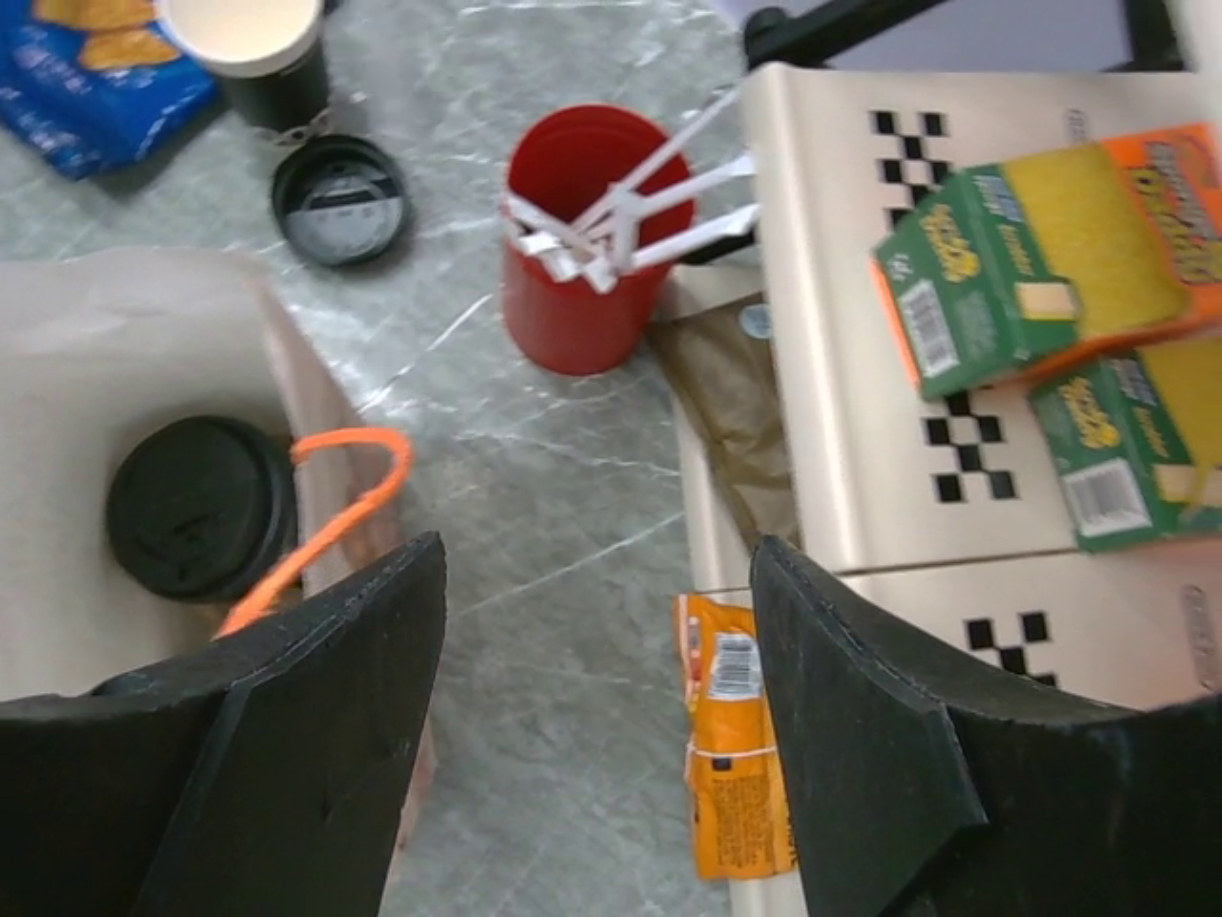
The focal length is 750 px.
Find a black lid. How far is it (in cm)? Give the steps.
Location: (340, 205)
Edge pixels: (277, 221), (402, 179)
Apparent size = sqrt((402 - 277)**2 + (221 - 179)**2) = 132 px
True size ~ 9.0 cm
Distance from the camera = focal length * true size / apparent size = 750 * 9.0 / 132 = 51.1 cm
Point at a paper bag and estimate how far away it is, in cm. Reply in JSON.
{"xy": [128, 342], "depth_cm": 27.5}
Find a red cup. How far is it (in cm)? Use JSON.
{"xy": [575, 329], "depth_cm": 45.1}
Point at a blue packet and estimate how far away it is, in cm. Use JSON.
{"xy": [96, 85], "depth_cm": 50.4}
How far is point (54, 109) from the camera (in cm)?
48.5
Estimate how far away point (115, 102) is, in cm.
50.5
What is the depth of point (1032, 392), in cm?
31.8
